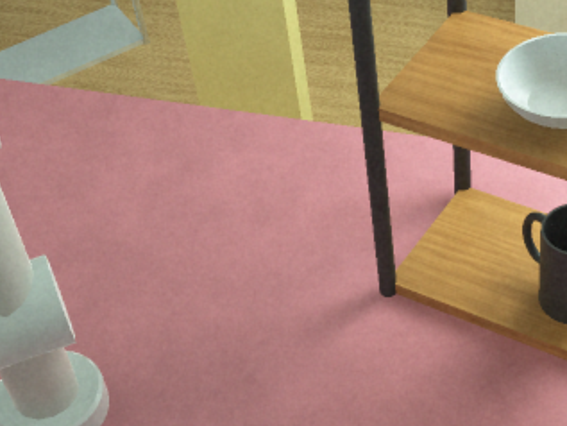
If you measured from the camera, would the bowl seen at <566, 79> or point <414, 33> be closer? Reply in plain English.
Depth-wise, of the bowl seen at <566, 79> and point <414, 33>, the nearer is the bowl seen at <566, 79>.

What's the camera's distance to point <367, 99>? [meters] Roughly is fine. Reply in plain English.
Point <367, 99> has a depth from the camera of 1.2 m.

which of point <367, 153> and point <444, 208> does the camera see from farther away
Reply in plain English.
From the camera's viewpoint, the farther of point <367, 153> and point <444, 208> is point <444, 208>.

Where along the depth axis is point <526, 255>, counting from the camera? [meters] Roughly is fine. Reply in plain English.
Point <526, 255> has a depth from the camera of 1.4 m.

